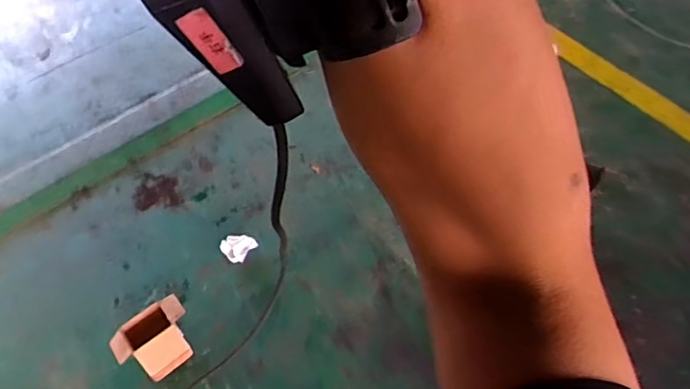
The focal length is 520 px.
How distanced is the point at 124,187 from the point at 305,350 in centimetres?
90.5

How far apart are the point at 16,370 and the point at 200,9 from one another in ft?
5.599

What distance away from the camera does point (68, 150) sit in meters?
1.903

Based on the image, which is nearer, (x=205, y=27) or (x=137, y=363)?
(x=205, y=27)

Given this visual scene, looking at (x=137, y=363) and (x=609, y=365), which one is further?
(x=137, y=363)

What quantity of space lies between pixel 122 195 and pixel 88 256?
24.8cm

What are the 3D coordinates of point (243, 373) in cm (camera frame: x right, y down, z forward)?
(-28.7, 50.9, 148.3)

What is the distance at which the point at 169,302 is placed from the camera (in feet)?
4.938

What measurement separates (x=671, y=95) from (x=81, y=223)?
2373 mm

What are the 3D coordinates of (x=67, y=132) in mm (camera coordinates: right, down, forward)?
(-1053, -234, 1983)

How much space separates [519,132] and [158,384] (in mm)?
1508

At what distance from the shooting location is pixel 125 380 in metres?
1.466

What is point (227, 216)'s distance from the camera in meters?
1.775

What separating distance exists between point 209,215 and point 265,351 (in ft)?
1.779

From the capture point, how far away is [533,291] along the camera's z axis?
20.1 cm

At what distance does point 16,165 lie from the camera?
195.6 centimetres

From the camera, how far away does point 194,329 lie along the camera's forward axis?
1579 millimetres

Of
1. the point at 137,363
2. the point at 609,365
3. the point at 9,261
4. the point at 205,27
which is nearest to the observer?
the point at 205,27

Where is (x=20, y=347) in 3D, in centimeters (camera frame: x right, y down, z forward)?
(-95.0, 44.8, 152.9)

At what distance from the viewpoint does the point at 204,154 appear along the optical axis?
6.141ft

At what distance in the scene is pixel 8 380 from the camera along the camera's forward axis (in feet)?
4.884

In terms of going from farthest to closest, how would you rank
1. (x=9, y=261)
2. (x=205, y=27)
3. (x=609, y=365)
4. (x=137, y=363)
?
(x=9, y=261), (x=137, y=363), (x=609, y=365), (x=205, y=27)

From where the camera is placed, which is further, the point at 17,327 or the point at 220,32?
the point at 17,327
